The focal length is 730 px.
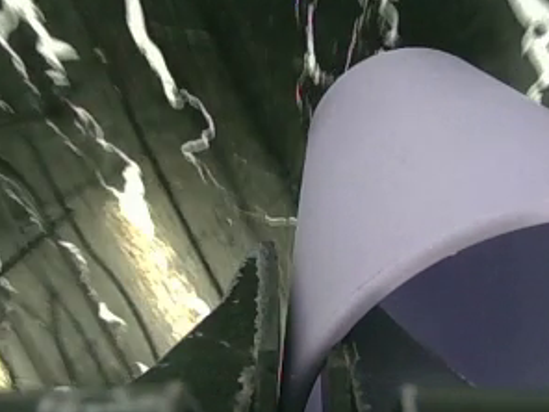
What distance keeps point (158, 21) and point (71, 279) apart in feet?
0.385

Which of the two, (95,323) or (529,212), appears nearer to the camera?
(529,212)

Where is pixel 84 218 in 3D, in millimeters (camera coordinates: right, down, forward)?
(-80, 5, 312)

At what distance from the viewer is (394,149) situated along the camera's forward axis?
0.444 feet

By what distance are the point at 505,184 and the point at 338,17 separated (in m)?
0.193

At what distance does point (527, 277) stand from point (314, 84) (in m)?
0.137

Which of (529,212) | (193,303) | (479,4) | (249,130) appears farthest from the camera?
(193,303)

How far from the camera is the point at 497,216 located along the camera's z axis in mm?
91

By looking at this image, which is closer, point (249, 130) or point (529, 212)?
point (529, 212)

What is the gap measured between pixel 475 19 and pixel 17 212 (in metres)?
0.205

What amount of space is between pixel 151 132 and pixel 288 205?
63 mm

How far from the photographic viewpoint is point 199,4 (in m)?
0.283

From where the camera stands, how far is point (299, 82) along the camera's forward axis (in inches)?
11.32

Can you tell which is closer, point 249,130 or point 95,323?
point 249,130

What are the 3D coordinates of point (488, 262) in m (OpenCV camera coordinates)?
(0.053, 0.014, 0.178)

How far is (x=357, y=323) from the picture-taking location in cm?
9.8

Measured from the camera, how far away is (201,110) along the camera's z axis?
29.4 centimetres

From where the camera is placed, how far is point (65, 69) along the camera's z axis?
295 mm

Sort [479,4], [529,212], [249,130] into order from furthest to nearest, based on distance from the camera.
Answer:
[249,130], [479,4], [529,212]

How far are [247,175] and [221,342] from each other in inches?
8.20

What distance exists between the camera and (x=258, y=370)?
0.283 ft

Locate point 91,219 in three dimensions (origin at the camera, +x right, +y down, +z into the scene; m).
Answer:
(-0.077, 0.006, 0.312)

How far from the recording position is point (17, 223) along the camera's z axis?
0.315 meters
